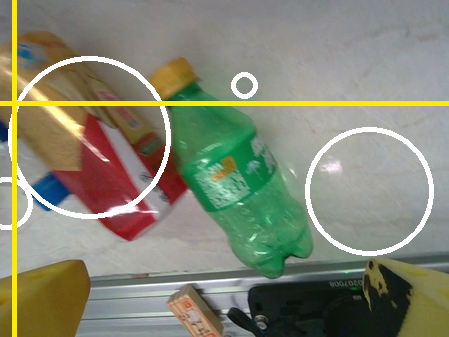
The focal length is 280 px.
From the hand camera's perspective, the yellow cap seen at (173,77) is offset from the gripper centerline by 4.9 centimeters up.
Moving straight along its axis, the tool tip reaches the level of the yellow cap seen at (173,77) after 10.4 centimeters.
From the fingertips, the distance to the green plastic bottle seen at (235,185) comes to 7.9 centimeters.
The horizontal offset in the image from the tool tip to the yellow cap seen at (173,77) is 3.1 centimeters left.
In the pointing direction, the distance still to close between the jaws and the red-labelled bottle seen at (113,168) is 8.5 centimeters.
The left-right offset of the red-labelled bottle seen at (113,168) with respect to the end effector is 6.9 centimeters left.
